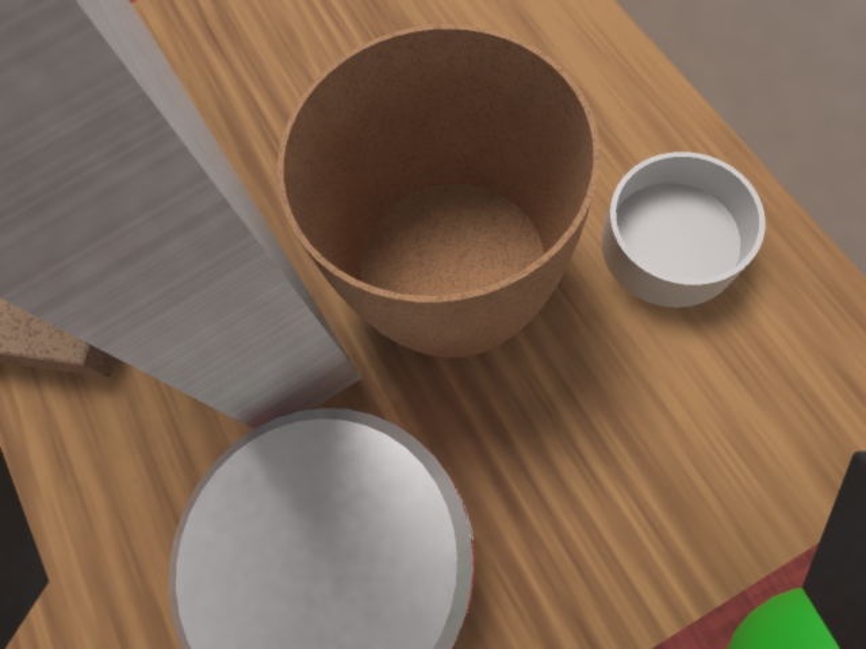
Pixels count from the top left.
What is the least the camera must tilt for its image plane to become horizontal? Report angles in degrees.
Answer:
20 deg.
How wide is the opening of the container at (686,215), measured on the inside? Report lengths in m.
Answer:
0.046 m.
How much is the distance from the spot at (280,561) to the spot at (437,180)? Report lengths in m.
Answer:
0.141 m.
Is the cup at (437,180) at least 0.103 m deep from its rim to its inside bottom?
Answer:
No.
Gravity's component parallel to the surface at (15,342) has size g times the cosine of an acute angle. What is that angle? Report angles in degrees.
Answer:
90 deg.
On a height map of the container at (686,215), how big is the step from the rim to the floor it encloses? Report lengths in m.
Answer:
0.017 m.
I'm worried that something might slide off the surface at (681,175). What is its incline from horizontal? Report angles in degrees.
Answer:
89 deg.
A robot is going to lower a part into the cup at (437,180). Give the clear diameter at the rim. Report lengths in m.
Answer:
0.080 m.
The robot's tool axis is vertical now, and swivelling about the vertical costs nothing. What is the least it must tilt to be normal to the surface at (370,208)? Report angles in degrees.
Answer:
78 deg.
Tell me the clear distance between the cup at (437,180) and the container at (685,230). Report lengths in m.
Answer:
0.017 m.
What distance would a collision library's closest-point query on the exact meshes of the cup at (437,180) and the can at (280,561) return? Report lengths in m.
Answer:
0.024 m.
